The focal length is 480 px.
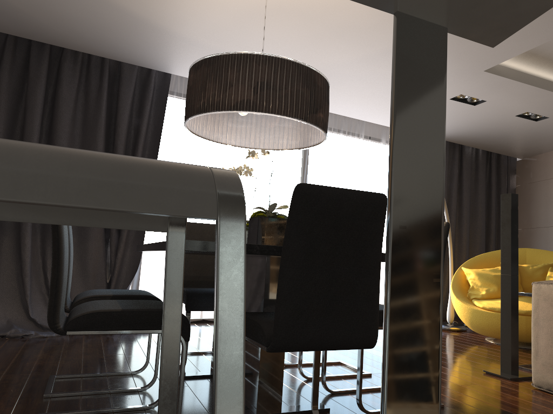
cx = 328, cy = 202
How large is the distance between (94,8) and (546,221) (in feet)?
20.2

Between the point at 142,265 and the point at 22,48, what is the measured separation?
2.29 m

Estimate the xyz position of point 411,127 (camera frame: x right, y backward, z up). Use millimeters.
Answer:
(84, -483, 76)

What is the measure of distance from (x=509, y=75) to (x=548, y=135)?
6.80 ft

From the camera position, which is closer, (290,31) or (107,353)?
(107,353)

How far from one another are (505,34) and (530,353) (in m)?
4.34

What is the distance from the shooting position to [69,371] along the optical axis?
2.78m

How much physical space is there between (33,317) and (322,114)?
319 centimetres

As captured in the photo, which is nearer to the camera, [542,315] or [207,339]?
[542,315]

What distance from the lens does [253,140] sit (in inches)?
114

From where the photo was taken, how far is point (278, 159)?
5.82 meters

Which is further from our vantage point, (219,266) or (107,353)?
(107,353)

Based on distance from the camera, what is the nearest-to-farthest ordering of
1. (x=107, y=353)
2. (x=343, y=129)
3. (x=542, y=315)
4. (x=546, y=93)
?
(x=542, y=315)
(x=107, y=353)
(x=546, y=93)
(x=343, y=129)

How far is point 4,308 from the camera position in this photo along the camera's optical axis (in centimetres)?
393

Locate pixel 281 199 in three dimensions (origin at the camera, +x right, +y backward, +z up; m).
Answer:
(-0.57, -5.74, 0.03)

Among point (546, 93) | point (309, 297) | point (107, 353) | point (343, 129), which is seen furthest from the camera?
point (343, 129)

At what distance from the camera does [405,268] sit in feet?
1.52

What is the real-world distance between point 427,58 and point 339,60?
3.87 m

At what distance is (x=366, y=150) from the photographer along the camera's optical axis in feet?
21.4

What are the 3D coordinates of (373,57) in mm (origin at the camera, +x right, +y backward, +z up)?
(395, -4131, 1257)

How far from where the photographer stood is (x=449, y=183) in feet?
22.6

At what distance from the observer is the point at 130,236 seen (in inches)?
186

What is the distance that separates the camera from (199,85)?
2428 millimetres
